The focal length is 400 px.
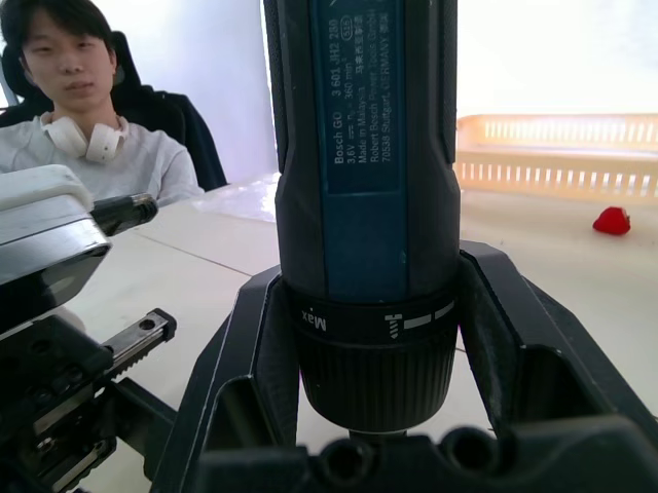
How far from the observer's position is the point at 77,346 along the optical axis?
13.6cm

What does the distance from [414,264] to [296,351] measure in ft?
0.110

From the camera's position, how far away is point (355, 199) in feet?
0.226

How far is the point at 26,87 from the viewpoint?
0.848m

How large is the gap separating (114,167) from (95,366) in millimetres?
858

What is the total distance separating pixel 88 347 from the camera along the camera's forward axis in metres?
0.138

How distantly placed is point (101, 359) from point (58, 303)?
2.7cm

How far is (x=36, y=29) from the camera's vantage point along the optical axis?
772 millimetres

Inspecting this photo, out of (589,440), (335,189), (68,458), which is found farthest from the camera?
(68,458)

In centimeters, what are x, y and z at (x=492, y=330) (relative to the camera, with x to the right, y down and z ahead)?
(2.7, 1.4, 6.6)

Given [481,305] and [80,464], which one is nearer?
[481,305]

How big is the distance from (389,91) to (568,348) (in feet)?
0.159

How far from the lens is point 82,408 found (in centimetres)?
13.3

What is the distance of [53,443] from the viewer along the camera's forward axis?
12.6 cm

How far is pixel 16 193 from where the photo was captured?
0.094 m

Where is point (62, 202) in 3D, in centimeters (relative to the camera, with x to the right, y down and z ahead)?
(-6.7, -1.1, 10.1)

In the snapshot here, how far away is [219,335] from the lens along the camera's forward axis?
7.0cm

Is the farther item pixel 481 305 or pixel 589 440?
pixel 481 305

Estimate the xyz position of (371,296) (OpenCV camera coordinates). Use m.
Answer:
(0.008, 0.009, 0.073)

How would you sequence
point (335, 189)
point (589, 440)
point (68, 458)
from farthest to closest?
1. point (68, 458)
2. point (335, 189)
3. point (589, 440)

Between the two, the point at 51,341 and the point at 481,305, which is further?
the point at 51,341
